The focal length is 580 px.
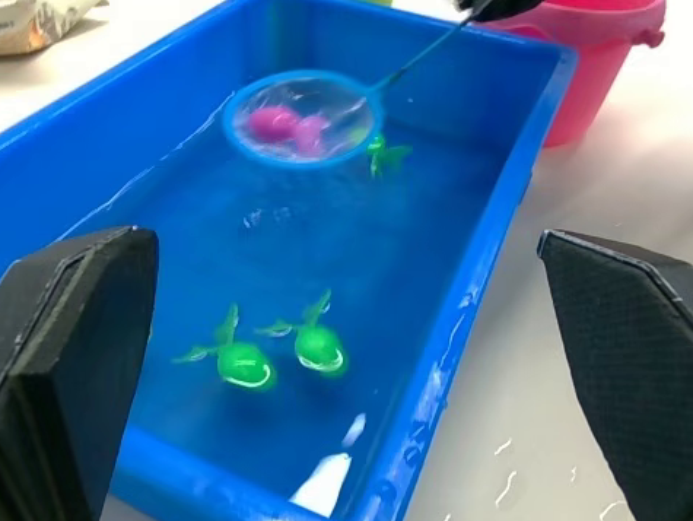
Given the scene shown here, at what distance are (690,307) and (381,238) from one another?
22.8 cm

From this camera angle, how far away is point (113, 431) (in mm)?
72

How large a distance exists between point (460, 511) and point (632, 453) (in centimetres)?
14.5

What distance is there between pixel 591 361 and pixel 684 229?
32.0 cm

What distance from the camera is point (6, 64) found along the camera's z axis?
43.9 cm

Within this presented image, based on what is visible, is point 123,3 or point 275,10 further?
point 123,3

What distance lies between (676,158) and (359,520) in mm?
387

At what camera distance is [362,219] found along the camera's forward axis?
11.95 inches

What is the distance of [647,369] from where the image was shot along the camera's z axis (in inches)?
2.89

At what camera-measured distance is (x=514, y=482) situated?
0.218 metres

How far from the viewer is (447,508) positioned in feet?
0.679

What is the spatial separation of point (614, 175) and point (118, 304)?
383 mm

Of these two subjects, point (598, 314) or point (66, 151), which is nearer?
point (598, 314)

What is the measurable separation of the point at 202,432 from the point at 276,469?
0.102ft

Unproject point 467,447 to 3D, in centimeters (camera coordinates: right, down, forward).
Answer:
(4.7, 7.2, 22.3)

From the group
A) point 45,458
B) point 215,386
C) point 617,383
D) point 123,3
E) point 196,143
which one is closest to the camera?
point 45,458

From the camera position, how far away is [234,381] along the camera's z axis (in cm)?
21.2

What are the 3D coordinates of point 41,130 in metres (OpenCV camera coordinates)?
(-0.126, -0.054, 0.230)

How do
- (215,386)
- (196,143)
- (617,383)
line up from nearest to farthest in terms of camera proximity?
(617,383) < (215,386) < (196,143)

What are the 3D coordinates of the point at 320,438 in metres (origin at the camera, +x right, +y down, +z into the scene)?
(-0.010, 0.066, 0.210)

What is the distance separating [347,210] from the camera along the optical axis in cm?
30.8

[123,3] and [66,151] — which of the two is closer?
[66,151]

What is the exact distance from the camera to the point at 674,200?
1.235 feet
